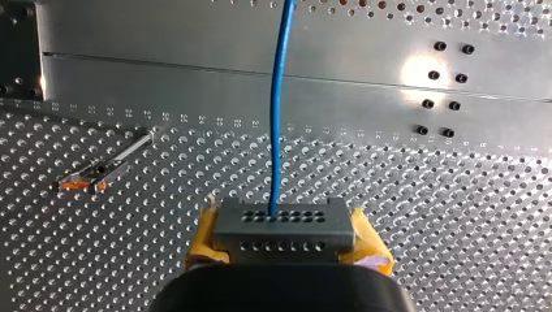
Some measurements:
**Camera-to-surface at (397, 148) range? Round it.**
Approx. 45 cm

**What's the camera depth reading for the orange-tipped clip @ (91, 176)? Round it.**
Approx. 31 cm

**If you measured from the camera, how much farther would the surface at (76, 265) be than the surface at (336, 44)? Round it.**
Approx. 8 cm

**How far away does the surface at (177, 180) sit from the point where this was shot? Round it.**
Approx. 46 cm

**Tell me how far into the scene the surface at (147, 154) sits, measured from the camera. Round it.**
Approx. 45 cm

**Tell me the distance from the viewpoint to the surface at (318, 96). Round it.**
Approx. 43 cm

